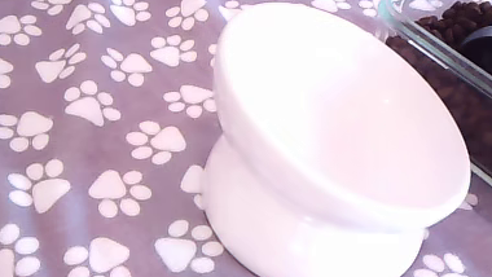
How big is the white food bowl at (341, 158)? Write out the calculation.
Real size ≈ 13.7 cm
Opposite edges: (231, 252), (394, 51)
Size in the image = √((394 − 231)² + (252 − 51)²) = 259 px
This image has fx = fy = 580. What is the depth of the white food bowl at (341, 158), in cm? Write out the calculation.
Distance = focal length × real size ÷ size in the image = 580 × 13.7 ÷ 259 = 30.7 cm
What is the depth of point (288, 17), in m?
0.289
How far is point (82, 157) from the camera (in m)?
0.314
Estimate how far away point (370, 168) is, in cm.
28.8
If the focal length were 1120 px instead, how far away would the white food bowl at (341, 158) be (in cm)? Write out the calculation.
Distance = focal length × real size ÷ size in the image = 1120 × 13.7 ÷ 259 = 59.2 cm
